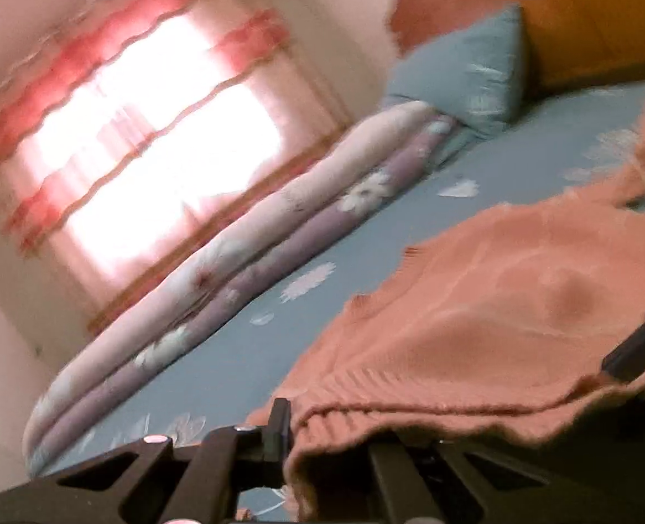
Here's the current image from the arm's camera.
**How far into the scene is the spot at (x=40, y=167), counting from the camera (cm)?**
220.4 cm

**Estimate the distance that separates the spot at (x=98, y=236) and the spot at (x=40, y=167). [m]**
0.654 m

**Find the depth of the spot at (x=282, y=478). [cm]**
9.6 cm

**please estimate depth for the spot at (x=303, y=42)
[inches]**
95.6 in

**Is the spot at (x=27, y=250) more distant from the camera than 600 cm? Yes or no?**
No

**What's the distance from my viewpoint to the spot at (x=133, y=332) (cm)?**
109.0 cm

